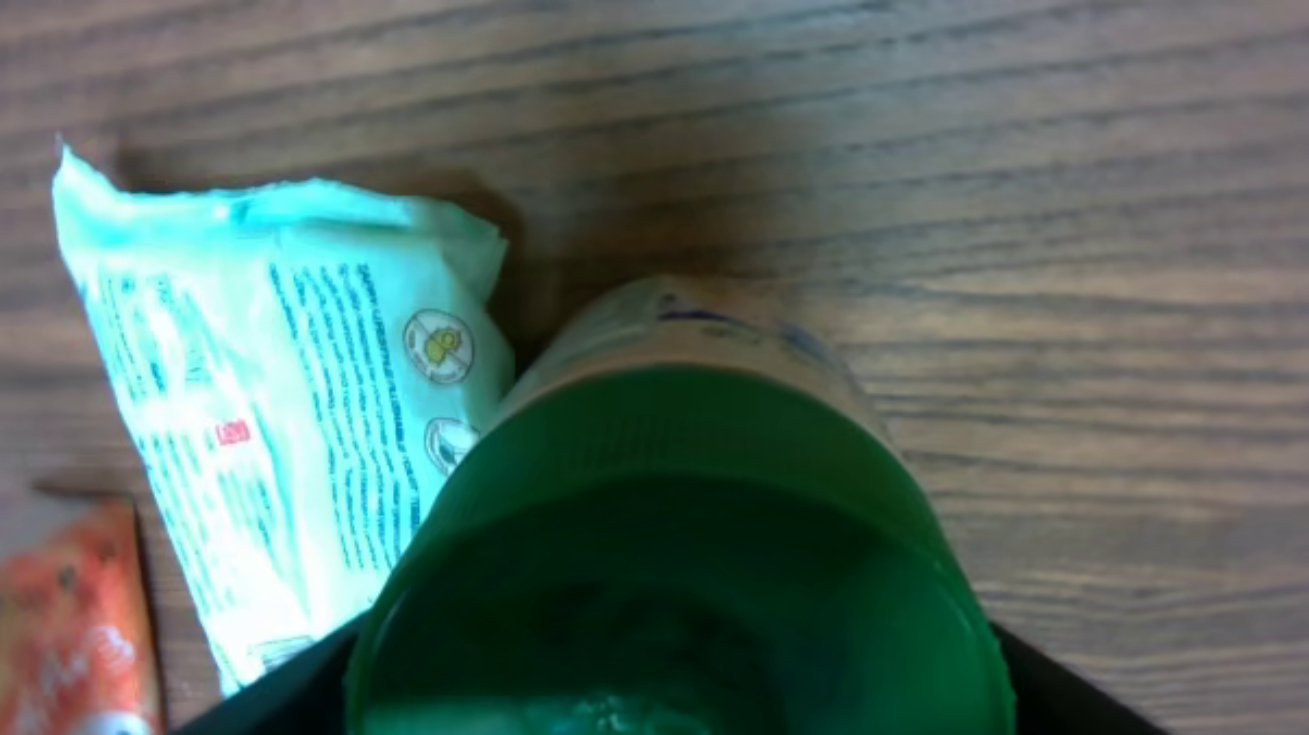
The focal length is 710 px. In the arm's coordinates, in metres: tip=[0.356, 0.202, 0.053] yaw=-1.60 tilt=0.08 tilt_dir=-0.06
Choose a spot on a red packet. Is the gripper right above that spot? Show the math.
Red packet: pixel (77, 703)
Where the gripper would land: (683, 457)
Gap right in the picture ≈ -0.133 m
Gap up in the picture ≈ -0.052 m
Picture right, in the arm's axes = (cos(yaw), sin(yaw)) = (cos(-1.60), sin(-1.60)) = (-0.029, -1.000)
Picture up, in the arm's axes = (-sin(yaw), cos(yaw)) = (1.000, -0.029)
Move = gap right × picture right + gap up × picture up = -0.133 × (-0.029, -1.000) + (-0.052) × (1.000, -0.029) = (-0.048, 0.135) m
New position = tip + move = (0.356, 0.202) + (-0.048, 0.135) = (0.308, 0.337) m
Length of the move = √((-0.048)² + 0.135²) = 0.143 m
Lined up (within 0.02 m)? 0.143 ≥ 0.02, so no
